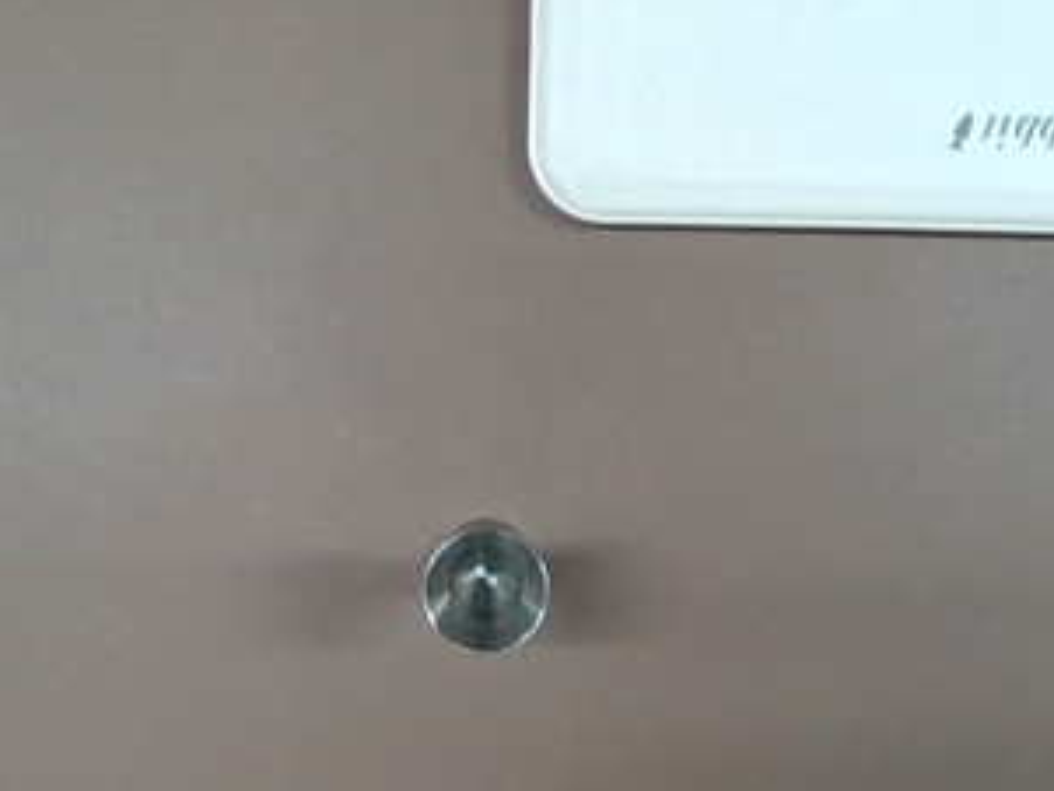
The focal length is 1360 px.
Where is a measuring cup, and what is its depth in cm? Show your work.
Position in the image: (481, 586)
Edges: (440, 543), (531, 634)
Apparent size = √((531 − 440)² + (634 − 543)²) = 129 px
True size ≈ 6.0 cm
Distance = focal length × true size ÷ apparent size = 1360 × 6.0 ÷ 129 = 63.3 cm
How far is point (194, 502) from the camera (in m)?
0.625
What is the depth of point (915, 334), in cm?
61.6
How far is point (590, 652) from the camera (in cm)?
63.3
